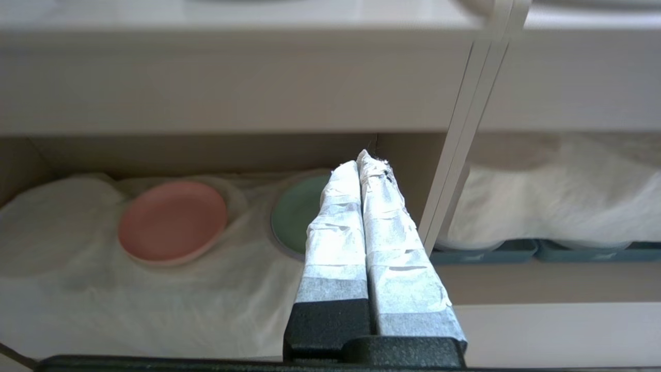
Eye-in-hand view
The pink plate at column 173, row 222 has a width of 0.196m.
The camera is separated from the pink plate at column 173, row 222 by 0.639m.
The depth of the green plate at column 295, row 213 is 0.642m.
